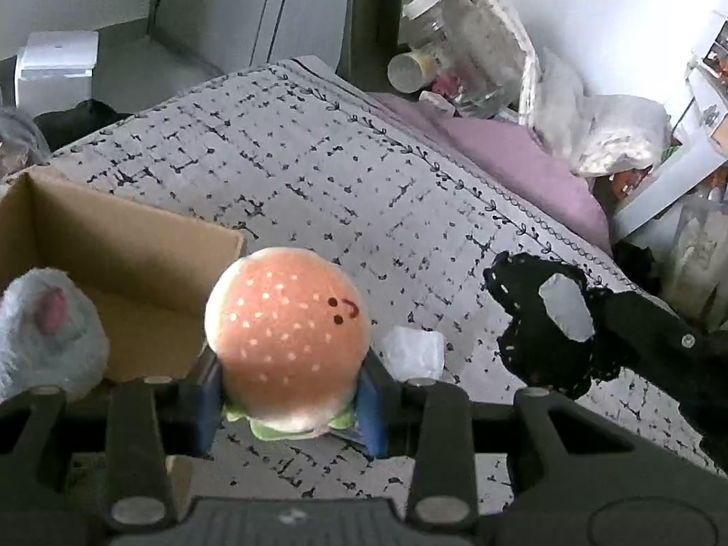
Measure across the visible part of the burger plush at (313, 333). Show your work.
Actual size ≈ 3.8 cm
Endpoints: (223, 367), (367, 314)
Apparent size = √((367 − 223)² + (367 − 314)²) = 153 px
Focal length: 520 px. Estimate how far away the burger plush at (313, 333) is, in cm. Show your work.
Distance = focal length × actual size ÷ apparent size = 520 × 3.8 ÷ 153 = 12.9 cm
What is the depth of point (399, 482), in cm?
29.7
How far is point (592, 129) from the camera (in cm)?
64.5
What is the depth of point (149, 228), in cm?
30.1
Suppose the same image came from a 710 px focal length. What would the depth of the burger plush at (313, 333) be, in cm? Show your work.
Distance = focal length × actual size ÷ apparent size = 710 × 3.8 ÷ 153 = 17.6 cm
